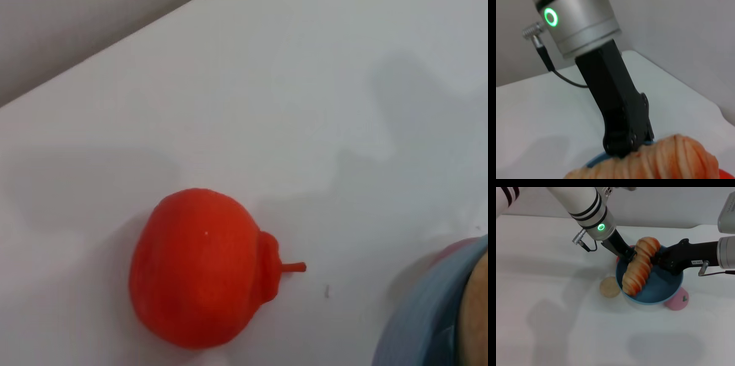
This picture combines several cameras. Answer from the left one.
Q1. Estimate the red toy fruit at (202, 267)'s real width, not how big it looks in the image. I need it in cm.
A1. 7.6 centimeters

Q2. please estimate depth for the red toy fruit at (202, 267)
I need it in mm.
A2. 249 millimeters

